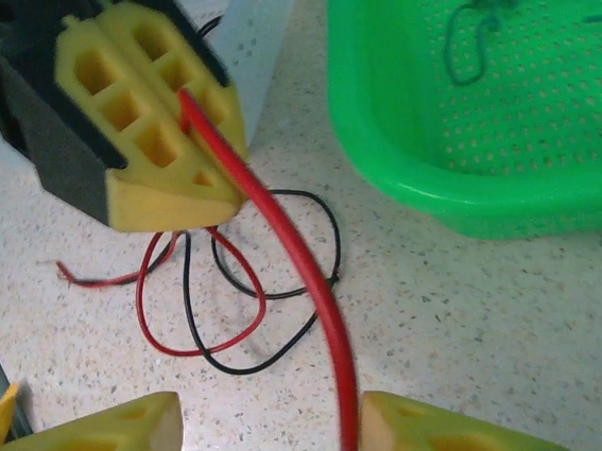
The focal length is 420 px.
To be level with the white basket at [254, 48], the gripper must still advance 23.0 centimetres.
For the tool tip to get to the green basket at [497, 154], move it 13.0 centimetres right, 2.2 centimetres up and 16.8 centimetres forward.
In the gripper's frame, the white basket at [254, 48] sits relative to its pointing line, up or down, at 7.6 centimetres up.
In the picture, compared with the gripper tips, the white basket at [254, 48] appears higher.
